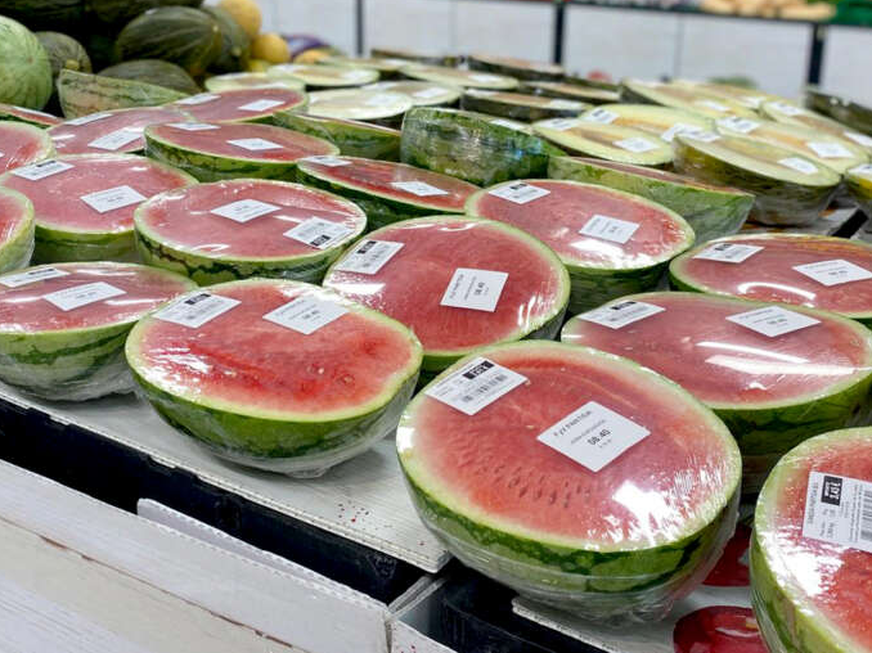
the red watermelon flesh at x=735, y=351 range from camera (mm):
1158
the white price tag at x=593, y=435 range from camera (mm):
1020
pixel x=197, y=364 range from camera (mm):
1134
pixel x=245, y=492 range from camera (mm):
1118
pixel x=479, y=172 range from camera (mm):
1657
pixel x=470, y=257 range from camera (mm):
1324
